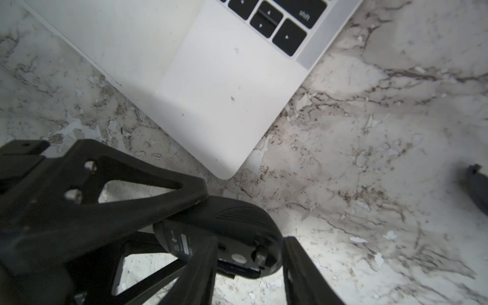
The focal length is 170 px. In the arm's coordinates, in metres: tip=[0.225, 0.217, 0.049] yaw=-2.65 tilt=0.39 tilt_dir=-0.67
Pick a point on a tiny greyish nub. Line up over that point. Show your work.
Tiny greyish nub: pixel (260, 257)
Where the gripper would land: (248, 239)
Offset right in the image ≈ 0.007 m
Offset up in the image ≈ -0.010 m
Image right, in the arm's axes = (cos(yaw), sin(yaw)) = (cos(-2.65), sin(-2.65)) = (-0.882, -0.472)
Image up, in the arm's axes = (-sin(yaw), cos(yaw)) = (0.472, -0.882)
Move = offset right × image right + offset up × image up = 0.007 × (-0.882, -0.472) + (-0.010) × (0.472, -0.882) = (-0.011, 0.006) m
Target = tip + move = (0.225, 0.217) + (-0.011, 0.006) = (0.214, 0.223) m
Distance to move = √((-0.011)² + 0.006²) = 0.013 m
Lined up before moving (within 0.02 m)? 0.013 < 0.02, so yes
